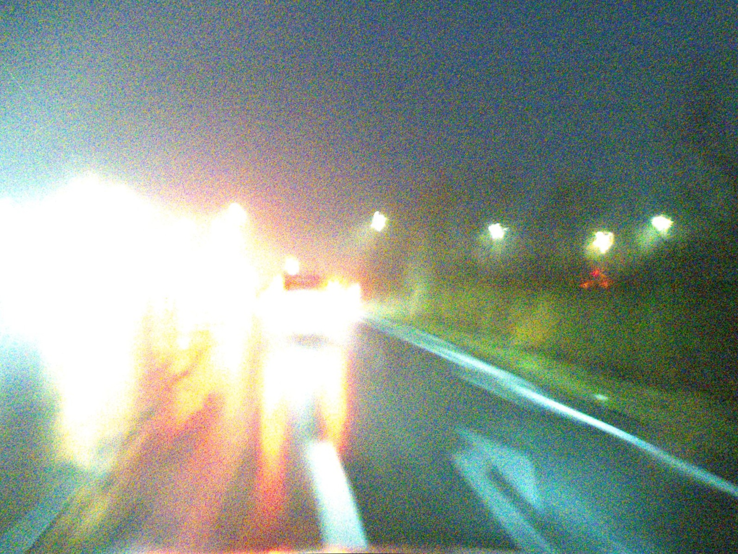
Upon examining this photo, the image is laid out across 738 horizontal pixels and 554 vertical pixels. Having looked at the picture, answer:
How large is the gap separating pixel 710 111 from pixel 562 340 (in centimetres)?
665

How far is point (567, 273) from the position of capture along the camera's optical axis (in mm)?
19963

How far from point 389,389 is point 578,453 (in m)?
3.45

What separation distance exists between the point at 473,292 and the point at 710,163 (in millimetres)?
10968

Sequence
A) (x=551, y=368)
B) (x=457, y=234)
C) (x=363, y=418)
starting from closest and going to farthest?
(x=363, y=418)
(x=551, y=368)
(x=457, y=234)

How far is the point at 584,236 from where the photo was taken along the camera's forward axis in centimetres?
1974

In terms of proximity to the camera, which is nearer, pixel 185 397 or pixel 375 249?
pixel 185 397

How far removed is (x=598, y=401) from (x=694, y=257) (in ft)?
22.3

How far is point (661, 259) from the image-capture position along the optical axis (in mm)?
14950

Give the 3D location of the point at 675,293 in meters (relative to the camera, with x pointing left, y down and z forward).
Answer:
(-6.26, 0.33, 15.31)

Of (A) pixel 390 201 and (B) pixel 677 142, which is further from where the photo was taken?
(A) pixel 390 201

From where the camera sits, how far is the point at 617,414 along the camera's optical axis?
8.06 m

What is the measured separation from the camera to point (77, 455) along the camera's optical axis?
20.3 ft

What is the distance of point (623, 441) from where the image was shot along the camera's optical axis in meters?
7.20

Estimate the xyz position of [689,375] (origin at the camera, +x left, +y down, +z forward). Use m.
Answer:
(-5.38, 1.57, 12.63)

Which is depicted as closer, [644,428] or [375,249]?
[644,428]

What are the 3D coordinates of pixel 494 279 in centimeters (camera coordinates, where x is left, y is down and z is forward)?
(-406, 8, 2429)

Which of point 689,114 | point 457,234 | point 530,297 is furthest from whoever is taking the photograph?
point 457,234

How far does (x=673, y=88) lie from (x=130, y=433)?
12120 mm

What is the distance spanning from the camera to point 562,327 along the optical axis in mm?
19271

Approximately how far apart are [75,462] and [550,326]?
1517cm

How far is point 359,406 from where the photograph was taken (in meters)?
8.75

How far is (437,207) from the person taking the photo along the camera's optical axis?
31.6 meters
